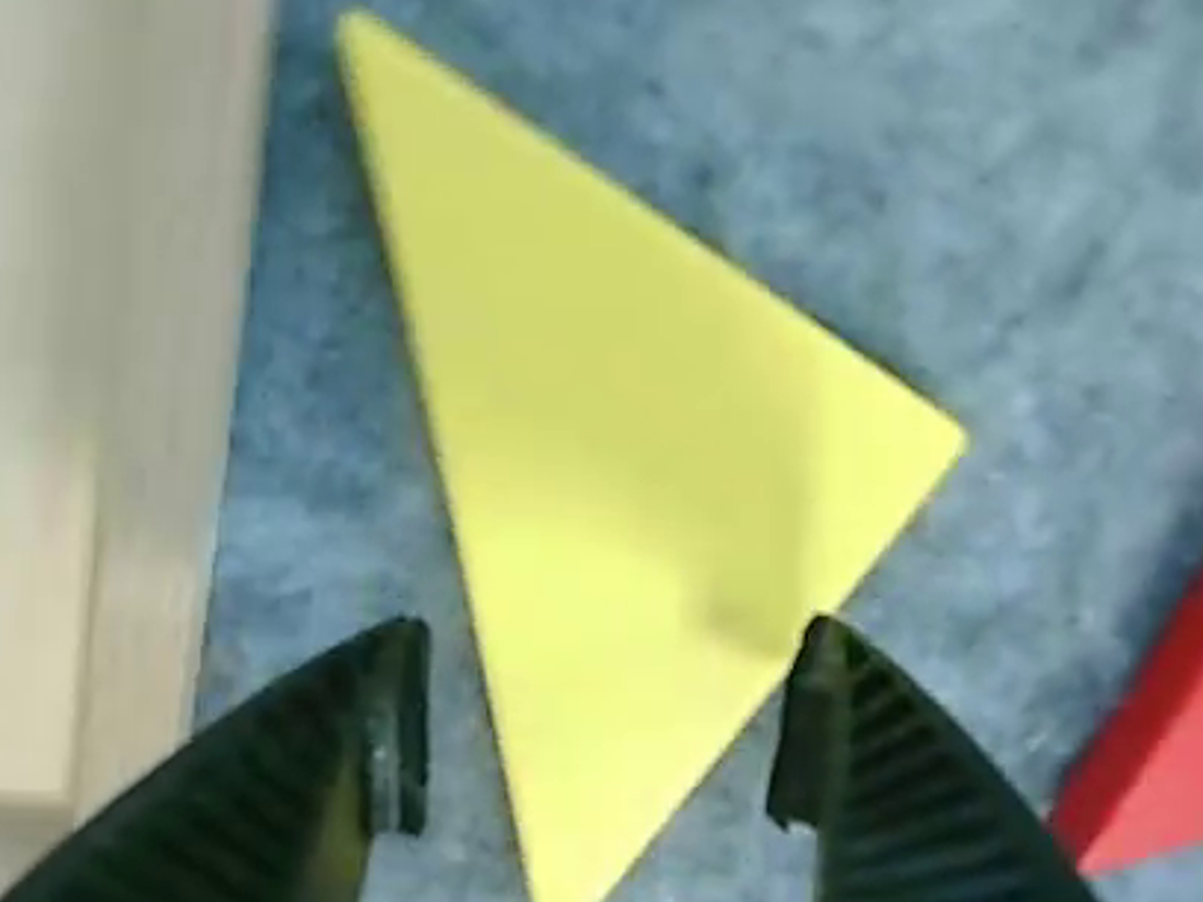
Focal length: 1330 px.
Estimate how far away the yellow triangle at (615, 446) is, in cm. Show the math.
True size ≈ 4.5 cm
Edge pixels: (446, 484), (898, 383)
Size in the image = √((898 − 446)² + (484 − 383)²) = 463 px
Depth = focal length × true size ÷ size in the image = 1330 × 4.5 ÷ 463 = 12.9 cm
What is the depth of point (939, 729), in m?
0.106
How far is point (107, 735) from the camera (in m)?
0.133
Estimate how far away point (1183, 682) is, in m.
0.135
